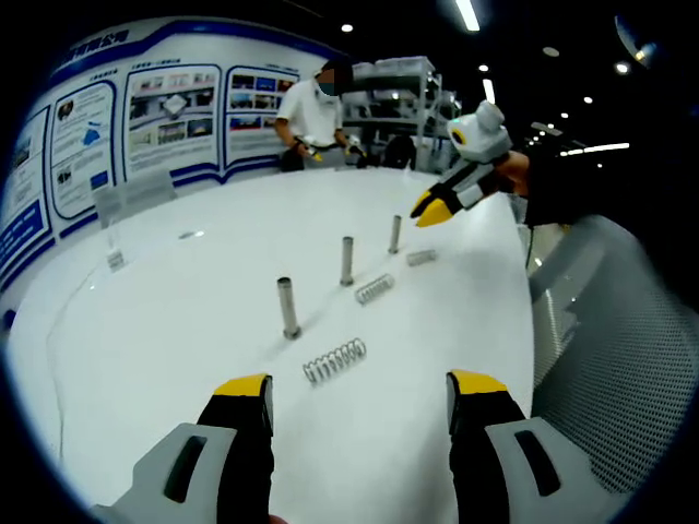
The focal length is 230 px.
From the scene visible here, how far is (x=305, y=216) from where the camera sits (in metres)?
0.499

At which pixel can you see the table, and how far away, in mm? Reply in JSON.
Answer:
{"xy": [317, 207], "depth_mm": 563}

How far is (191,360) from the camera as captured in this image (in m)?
0.156

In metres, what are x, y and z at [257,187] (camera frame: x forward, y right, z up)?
(0.838, -0.398, 0.329)

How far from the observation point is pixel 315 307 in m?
0.237

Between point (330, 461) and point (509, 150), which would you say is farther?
point (509, 150)

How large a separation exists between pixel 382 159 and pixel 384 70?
3.612ft

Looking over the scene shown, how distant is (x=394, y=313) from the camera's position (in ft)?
0.773

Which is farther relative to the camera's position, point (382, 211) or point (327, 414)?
point (382, 211)

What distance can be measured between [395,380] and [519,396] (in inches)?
4.47

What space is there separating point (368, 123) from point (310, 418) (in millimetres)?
2792

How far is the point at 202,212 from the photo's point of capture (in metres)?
0.542

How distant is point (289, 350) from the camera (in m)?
0.185

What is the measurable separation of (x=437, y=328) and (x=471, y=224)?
418 mm

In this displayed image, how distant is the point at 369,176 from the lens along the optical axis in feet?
3.741

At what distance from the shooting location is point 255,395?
0.265ft

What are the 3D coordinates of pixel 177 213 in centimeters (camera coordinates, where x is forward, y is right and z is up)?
(55.0, -55.4, 17.2)

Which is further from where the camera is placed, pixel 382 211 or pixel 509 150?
pixel 382 211
